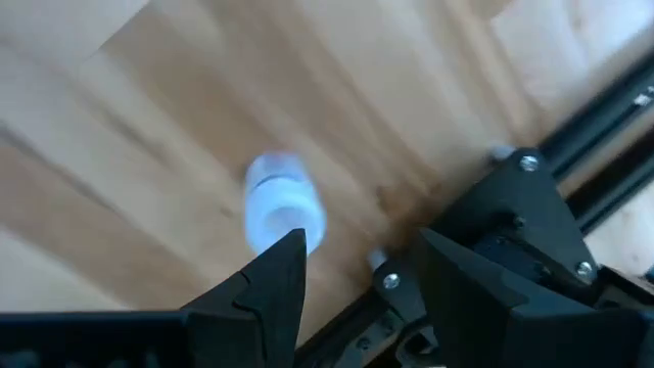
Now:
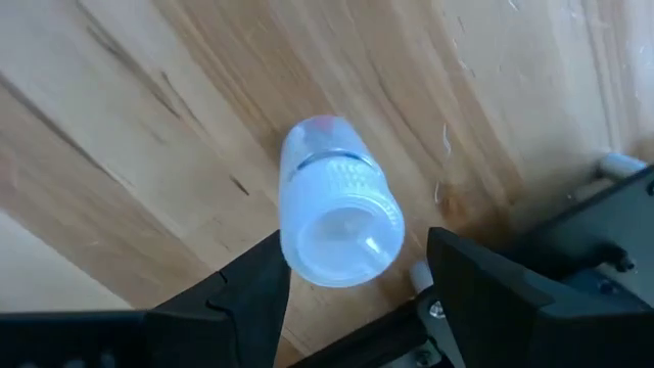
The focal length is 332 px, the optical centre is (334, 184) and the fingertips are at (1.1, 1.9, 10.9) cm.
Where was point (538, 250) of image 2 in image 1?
[453, 224]
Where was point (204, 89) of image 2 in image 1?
[190, 145]
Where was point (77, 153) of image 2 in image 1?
[96, 204]
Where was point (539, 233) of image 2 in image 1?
[452, 211]
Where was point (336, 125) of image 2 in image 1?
[282, 155]
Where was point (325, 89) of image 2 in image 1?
[274, 133]
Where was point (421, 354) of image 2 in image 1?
[386, 321]
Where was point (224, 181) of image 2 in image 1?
[209, 208]
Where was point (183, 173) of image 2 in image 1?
[178, 207]
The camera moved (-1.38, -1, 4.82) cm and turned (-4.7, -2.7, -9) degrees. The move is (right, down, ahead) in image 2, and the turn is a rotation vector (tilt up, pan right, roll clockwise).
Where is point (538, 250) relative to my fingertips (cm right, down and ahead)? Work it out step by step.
Same point in image 1: (453, 224)
Lens distortion: small
Without the rotation = (453, 224) rotated by (4.7, 2.7, 9) degrees = (464, 217)
Parallax in x = 464 - 538 = -74 px
Pixels from centre = 464 - 334 = 130 px
Depth = (focal length * move right - pixels from centre * move ahead) / parallax = (332 * (-1.38) - 130 * 4.82) / (-74) = (-458.16 - 626.6) / (-74) = -1084.76 / (-74) = 14.7 cm
Right of the camera = (x - centre x) * depth / focal length = (538 - 334) * 14.7 / 332 = 9.0 cm
Down from the camera = (y - centre y) * depth / focal length = (250 - 184) * 14.7 / 332 = 2.9 cm
From the fingertips = (right, down, depth) - fingertips = (9.0, 2.9, 14.7) - (1.1, 1.9, 10.9) = (7.9, 1.0, 3.8) cm
If I closed now, would that point be between the fingertips? no
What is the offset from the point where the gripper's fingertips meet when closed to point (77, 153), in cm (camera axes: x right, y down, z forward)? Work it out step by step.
Same point in image 1: (96, 204)
Lens distortion: small
Without the rotation = (96, 204) rotated by (4.7, 2.7, 9) degrees = (120, 141)
Parallax in x = 120 - 77 = 43 px
Pixels from centre = 120 - 334 = -214 px
Depth = (focal length * move right - pixels from centre * move ahead) / parallax = (332 * (-1.38) - (-214) * 4.82) / 43 = (-458.16 - (-1031.48)) / 43 = 573.32 / 43 = 13.3 cm
Right of the camera = (x - centre x) * depth / focal length = (77 - 334) * 13.3 / 332 = -10.3 cm
Down from the camera = (y - centre y) * depth / focal length = (153 - 184) * 13.3 / 332 = -1.2 cm
From the fingertips = (right, down, depth) - fingertips = (-10.3, -1.2, 13.3) - (1.1, 1.9, 10.9) = (-11.4, -3.1, 2.4) cm
If I closed now, would that point be between the fingertips? no
